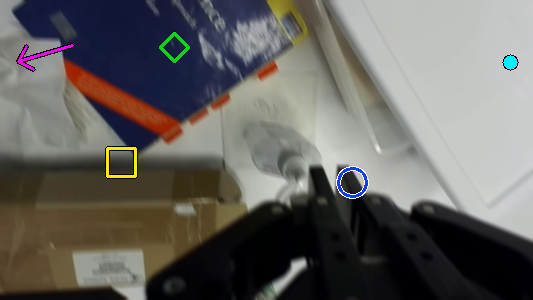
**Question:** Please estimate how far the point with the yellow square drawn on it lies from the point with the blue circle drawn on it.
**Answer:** Approx. 34.0 cm

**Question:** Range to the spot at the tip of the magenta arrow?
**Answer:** Approx. 33.2 cm

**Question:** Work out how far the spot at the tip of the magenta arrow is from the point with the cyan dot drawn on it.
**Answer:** Approx. 49.7 cm

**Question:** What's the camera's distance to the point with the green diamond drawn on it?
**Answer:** Approx. 34.0 cm

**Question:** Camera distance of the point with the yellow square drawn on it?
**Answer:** Approx. 40.3 cm

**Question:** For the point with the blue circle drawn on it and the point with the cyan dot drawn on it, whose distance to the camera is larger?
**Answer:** The point with the cyan dot drawn on it

